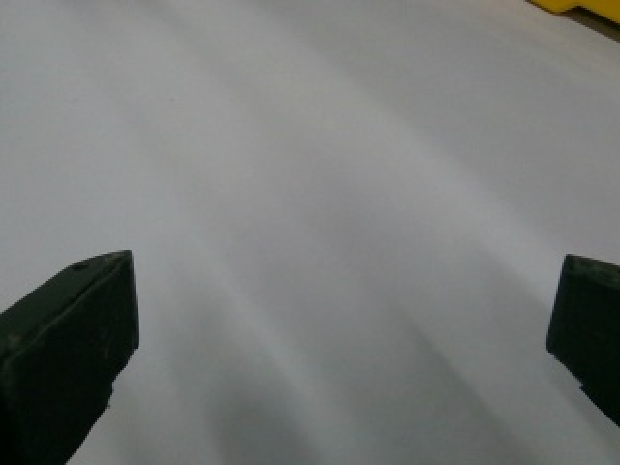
camera to pixel x=61, y=169 distance pls
Round it.
6 inches
camera to pixel x=409, y=305 distance pls
Round it.
5 inches
camera to pixel x=611, y=388 distance pls
Round it.
3 inches
camera to pixel x=357, y=144 distance pls
Round it.
7 inches
camera to pixel x=405, y=92 distance pls
Round it.
7 inches
camera to pixel x=217, y=167 distance pls
Round it.
6 inches
